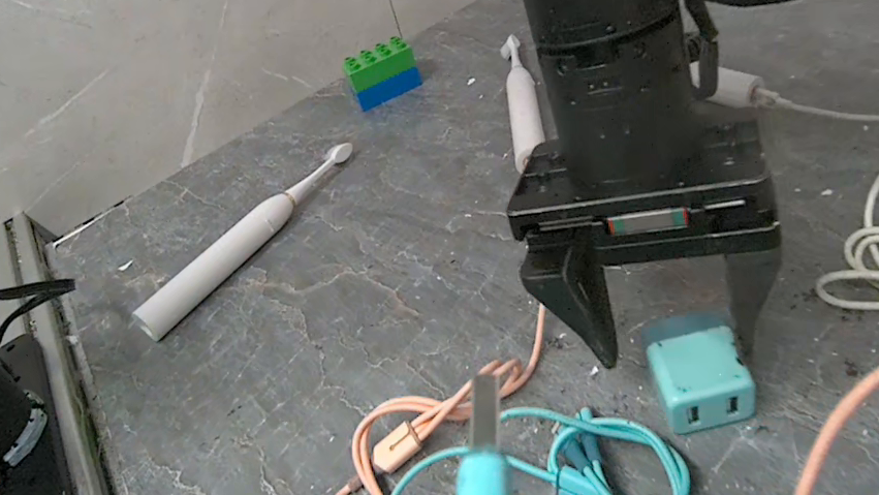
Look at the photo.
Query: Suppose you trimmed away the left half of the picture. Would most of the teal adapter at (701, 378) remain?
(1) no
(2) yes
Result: 2
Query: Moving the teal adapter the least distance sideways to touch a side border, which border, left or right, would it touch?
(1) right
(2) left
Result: 1
